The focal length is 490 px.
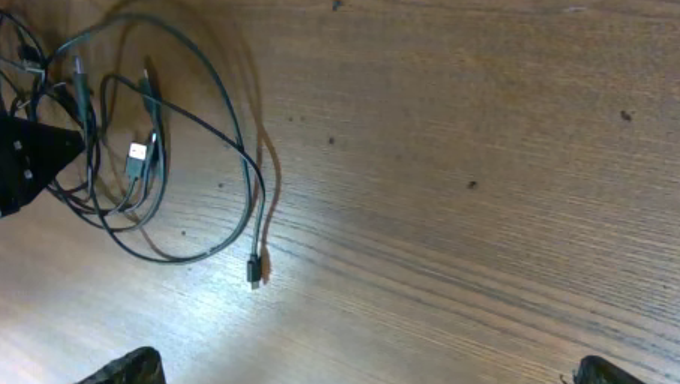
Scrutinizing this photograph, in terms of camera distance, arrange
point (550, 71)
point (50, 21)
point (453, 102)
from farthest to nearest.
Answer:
point (50, 21)
point (453, 102)
point (550, 71)

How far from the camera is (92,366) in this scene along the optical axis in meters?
0.544

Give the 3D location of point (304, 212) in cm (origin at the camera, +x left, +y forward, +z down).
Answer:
(2.3, 32.8, 1.4)

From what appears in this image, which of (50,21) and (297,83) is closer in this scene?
(297,83)

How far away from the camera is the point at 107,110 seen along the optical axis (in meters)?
0.415

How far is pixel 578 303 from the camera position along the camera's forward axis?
244 millimetres

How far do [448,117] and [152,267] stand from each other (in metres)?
0.305

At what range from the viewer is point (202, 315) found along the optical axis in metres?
0.416

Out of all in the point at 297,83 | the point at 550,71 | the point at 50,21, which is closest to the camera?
the point at 550,71

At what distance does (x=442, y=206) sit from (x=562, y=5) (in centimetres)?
11.8

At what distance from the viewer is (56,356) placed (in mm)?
584

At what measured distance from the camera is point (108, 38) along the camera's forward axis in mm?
392

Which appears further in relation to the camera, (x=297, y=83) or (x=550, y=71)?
(x=297, y=83)

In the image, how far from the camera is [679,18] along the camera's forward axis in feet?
0.633

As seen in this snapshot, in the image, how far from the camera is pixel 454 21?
0.801 feet

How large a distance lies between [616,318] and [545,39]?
14.3 centimetres

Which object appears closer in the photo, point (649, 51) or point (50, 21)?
point (649, 51)

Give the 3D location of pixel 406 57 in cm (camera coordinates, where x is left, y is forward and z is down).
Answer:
(-3.7, 26.2, -7.3)

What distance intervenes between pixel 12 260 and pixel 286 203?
0.425 metres

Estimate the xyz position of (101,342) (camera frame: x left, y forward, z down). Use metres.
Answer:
(0.248, 0.520, 0.157)

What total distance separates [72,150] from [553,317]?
369mm

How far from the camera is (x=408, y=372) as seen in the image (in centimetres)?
31.4

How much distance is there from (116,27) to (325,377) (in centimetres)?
30.8
